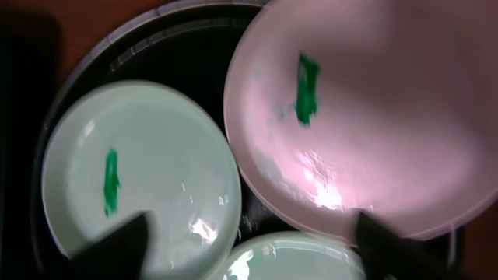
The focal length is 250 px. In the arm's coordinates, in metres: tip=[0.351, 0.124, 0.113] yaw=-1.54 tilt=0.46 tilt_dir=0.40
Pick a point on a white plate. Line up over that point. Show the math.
White plate: at (134, 117)
Where the gripper would land: (270, 183)
Offset right in the picture ≈ -0.121 m
Offset up in the picture ≈ 0.054 m
Picture right, in the arm's axes = (cos(yaw), sin(yaw)) = (cos(-1.54), sin(-1.54)) = (0.031, -1.000)
Picture up, in the arm's axes = (-sin(yaw), cos(yaw)) = (1.000, 0.031)
Move = offset right · picture right + offset up · picture up = -0.121 · (0.031, -1.000) + 0.054 · (1.000, 0.031) = (0.050, 0.123) m
New position = tip + move = (0.351, 0.124) + (0.050, 0.123) = (0.401, 0.247) m
Length of the move = √(0.050² + 0.123²) = 0.133 m
Lined up before the move (within 0.02 m)? 0.133 ≥ 0.02, so no
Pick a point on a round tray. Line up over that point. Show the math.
Round tray: at (170, 49)
Where the gripper would land: (270, 183)
Offset right in the picture ≈ -0.089 m
Offset up in the picture ≈ 0.113 m
Picture right, in the arm's axes = (cos(yaw), sin(yaw)) = (cos(-1.54), sin(-1.54)) = (0.031, -1.000)
Picture up, in the arm's axes = (-sin(yaw), cos(yaw)) = (1.000, 0.031)
Move = offset right · picture right + offset up · picture up = -0.089 · (0.031, -1.000) + 0.113 · (1.000, 0.031) = (0.110, 0.093) m
New position = tip + move = (0.351, 0.124) + (0.110, 0.093) = (0.461, 0.217) m
Length of the move = √(0.110² + 0.093²) = 0.144 m
Lined up before the move (within 0.02 m)? 0.144 ≥ 0.02, so no
